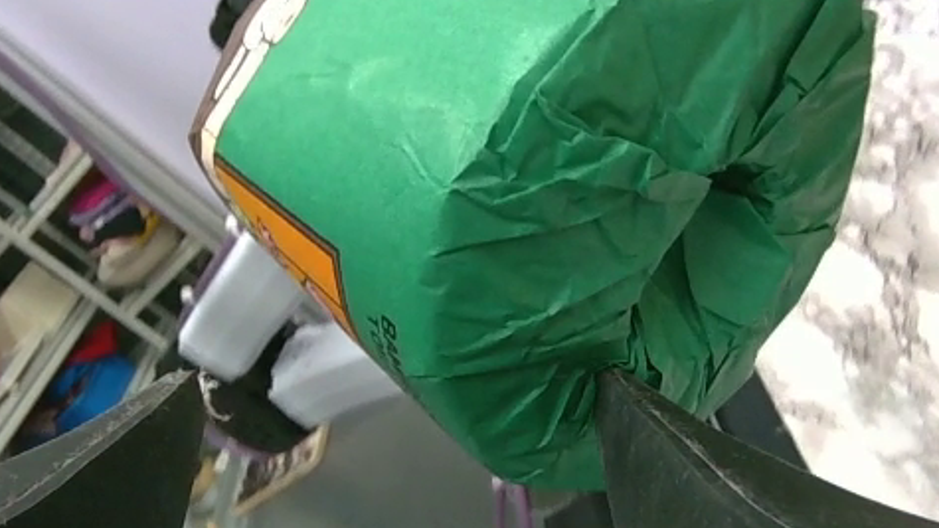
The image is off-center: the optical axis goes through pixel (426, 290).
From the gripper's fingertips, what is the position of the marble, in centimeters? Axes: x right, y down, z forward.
(24.7, 2.3, 23.8)

